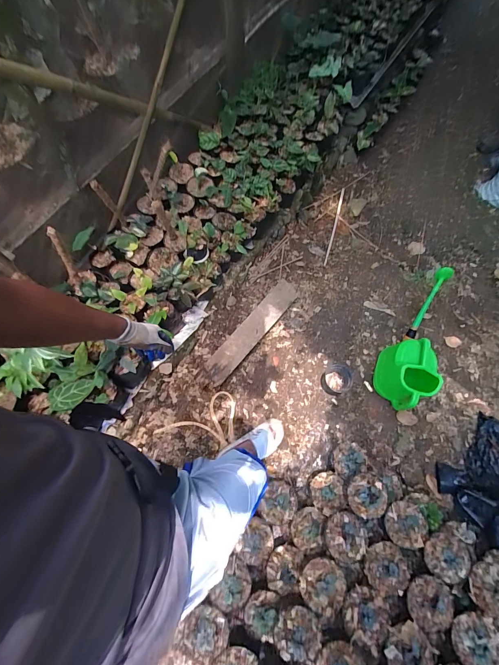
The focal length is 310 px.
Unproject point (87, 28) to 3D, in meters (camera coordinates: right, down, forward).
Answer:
(-0.689, -1.293, 1.315)

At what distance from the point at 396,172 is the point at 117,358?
1.850 m

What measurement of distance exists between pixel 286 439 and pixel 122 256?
1091mm

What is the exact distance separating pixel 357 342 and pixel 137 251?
1.097 m

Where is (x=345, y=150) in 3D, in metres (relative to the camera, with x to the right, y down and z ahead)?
(0.574, -1.094, 1.858)

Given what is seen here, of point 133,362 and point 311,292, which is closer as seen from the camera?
point 133,362

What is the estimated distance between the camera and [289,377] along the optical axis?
1.396 m

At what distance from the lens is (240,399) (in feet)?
4.466

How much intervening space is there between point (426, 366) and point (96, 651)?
121.4 centimetres

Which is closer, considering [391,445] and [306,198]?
[391,445]

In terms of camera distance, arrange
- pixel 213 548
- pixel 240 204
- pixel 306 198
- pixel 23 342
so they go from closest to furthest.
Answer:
pixel 23 342 < pixel 213 548 < pixel 240 204 < pixel 306 198

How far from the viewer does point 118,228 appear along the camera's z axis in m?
1.466

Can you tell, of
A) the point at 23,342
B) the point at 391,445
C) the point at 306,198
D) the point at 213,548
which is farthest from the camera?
the point at 306,198

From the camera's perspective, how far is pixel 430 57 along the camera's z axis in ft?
6.584

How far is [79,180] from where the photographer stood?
3.973 ft

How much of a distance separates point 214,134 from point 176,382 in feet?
4.325

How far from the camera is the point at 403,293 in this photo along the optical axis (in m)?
1.520

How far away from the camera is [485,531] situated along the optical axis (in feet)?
3.688

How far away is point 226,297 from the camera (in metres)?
1.519

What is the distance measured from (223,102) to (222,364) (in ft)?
4.493

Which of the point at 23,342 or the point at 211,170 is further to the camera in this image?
the point at 211,170

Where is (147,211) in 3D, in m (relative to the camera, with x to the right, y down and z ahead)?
(-0.498, -0.592, 1.507)

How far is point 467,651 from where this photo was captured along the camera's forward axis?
881 millimetres
